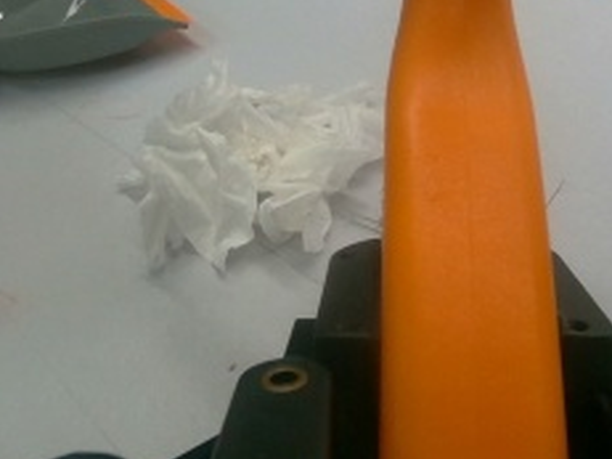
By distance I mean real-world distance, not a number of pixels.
The segment joining the spot at pixel (340, 123) and the spot at pixel (586, 388) has a length of 9.0 inches.
The segment joining the spot at pixel (592, 128) and the spot at pixel (480, 317) has a length of 9.7 inches.
The segment joining the spot at pixel (115, 452) and the spot at pixel (88, 205) has a length of 5.6 inches.
